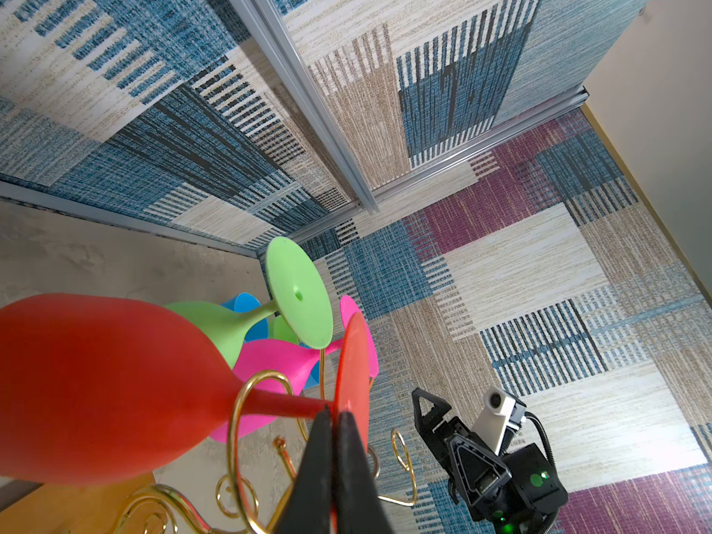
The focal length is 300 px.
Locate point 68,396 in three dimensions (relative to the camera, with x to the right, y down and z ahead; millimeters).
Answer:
(-107, 45, 105)

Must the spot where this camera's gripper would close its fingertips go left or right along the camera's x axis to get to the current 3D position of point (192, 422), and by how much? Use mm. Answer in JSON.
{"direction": "left", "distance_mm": 61}

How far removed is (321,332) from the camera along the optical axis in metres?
0.20

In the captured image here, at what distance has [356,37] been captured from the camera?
0.38 metres

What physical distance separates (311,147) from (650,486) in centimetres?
95.3

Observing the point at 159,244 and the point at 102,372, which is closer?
the point at 102,372

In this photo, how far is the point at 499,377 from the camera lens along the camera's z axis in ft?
2.50

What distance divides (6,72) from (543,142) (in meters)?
0.98

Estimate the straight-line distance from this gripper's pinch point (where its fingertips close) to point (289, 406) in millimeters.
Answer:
32

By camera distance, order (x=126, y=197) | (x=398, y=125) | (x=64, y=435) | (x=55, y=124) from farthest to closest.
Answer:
(x=398, y=125) → (x=126, y=197) → (x=55, y=124) → (x=64, y=435)

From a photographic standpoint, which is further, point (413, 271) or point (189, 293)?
point (413, 271)

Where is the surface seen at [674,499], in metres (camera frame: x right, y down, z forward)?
(0.644, 0.441, 0.671)

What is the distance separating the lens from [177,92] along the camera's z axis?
359 mm

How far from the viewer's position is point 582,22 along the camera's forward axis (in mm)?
518

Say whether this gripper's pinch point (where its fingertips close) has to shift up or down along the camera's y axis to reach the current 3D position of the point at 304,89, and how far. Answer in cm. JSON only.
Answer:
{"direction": "up", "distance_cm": 25.4}

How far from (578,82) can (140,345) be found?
97.3 centimetres

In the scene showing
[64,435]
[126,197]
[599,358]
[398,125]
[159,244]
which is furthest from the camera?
[599,358]

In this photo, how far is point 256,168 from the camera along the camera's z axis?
56.5 cm

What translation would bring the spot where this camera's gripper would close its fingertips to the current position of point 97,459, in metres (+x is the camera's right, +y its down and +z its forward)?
(-0.091, 0.020, 0.014)

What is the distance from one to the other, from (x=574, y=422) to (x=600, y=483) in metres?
0.12

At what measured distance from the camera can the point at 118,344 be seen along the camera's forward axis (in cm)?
11.7

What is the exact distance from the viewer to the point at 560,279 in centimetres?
74.6

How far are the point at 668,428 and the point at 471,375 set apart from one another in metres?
0.38

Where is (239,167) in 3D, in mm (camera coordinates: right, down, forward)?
(-219, -173, 541)

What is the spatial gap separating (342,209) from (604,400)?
75.0 centimetres

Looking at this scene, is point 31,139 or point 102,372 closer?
point 102,372

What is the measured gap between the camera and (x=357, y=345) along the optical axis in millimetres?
131
